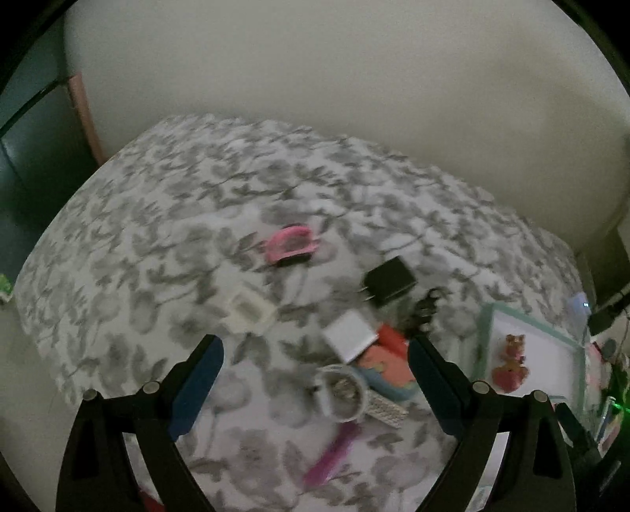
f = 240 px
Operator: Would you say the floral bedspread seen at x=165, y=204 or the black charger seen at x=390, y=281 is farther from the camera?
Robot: the floral bedspread
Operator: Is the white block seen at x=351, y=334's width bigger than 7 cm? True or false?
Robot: false
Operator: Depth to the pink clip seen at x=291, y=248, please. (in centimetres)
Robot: around 31.1 cm
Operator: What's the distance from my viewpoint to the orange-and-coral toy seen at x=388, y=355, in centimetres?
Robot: around 22.7 cm
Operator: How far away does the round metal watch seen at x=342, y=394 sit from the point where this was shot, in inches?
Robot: around 8.3 in
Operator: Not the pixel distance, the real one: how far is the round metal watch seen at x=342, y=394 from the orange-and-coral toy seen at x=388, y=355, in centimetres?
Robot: around 6.0 cm
